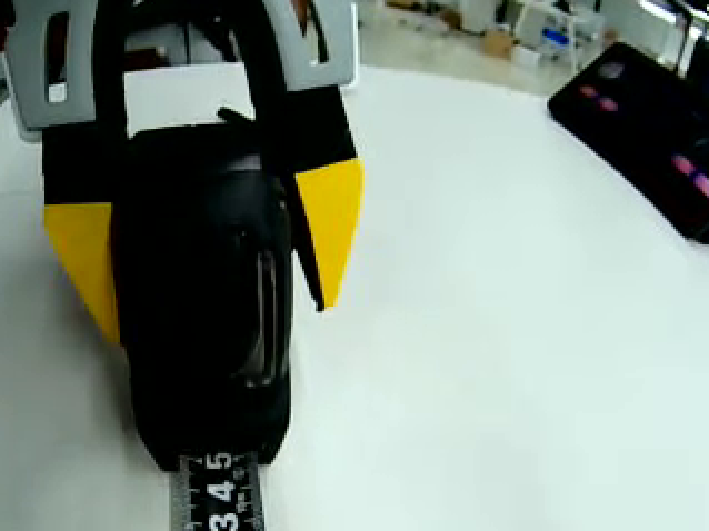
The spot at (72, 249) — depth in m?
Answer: 0.116
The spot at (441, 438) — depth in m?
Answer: 0.164
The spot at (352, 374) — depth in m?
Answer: 0.180
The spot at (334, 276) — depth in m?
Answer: 0.149
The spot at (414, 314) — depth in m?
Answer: 0.211
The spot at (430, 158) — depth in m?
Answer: 0.336
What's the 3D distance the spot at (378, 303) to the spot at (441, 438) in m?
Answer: 0.070
